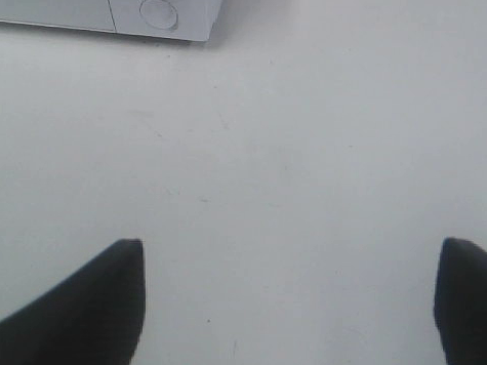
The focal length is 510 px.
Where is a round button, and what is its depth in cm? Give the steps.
Position in the image: (157, 12)
Edge pixels: (139, 10), (177, 17)
Apparent span = √((177 − 139)² + (17 − 10)²) = 39 px
Real span ≈ 3.6 cm
Distance from the camera = focal length × real span / apparent span = 510 × 3.6 / 39 = 47.1 cm
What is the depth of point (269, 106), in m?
0.490
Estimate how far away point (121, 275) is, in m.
0.101
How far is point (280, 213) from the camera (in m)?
0.414
